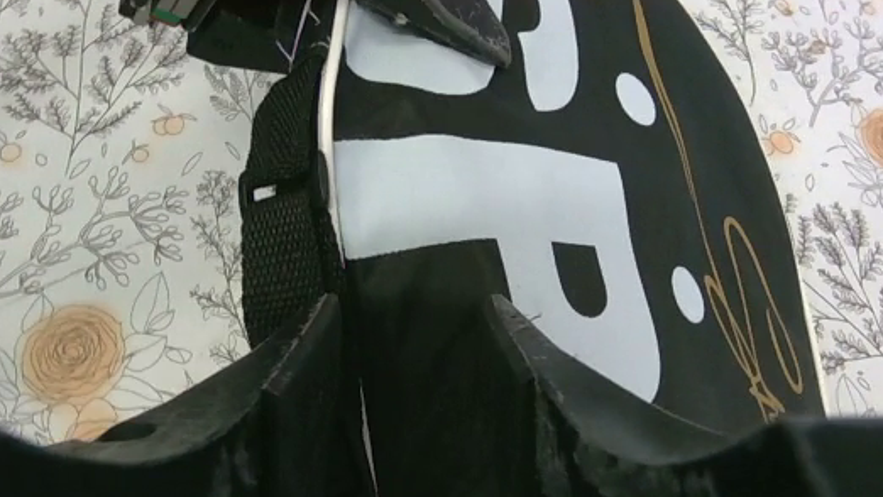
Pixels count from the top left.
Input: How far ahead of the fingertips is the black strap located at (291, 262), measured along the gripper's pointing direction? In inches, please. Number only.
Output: 0.3
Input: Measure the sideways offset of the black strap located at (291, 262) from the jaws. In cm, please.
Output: 2.5 left
